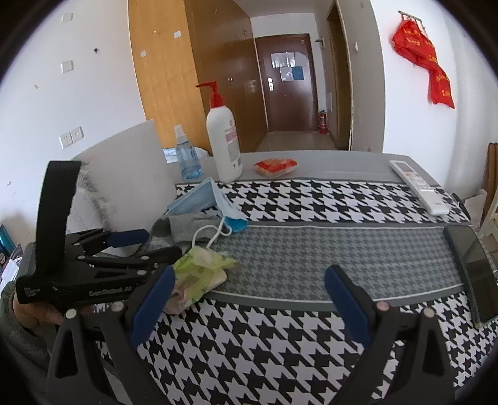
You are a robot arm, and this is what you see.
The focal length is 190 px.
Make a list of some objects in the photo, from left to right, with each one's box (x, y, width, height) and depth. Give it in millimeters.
gray cloth: [150, 212, 71, 32]; 228 mm
green plastic snack package: [165, 246, 73, 69]; 165 mm
blue face mask: [166, 178, 82, 54]; 295 mm
clear blue spray bottle: [174, 125, 29, 56]; 407 mm
white pump bottle: [197, 82, 46, 101]; 312 mm
red snack packet: [253, 159, 45, 20]; 348 mm
brown wooden door: [256, 34, 62, 98]; 3193 mm
red fire extinguisher: [319, 110, 10, 25]; 3114 mm

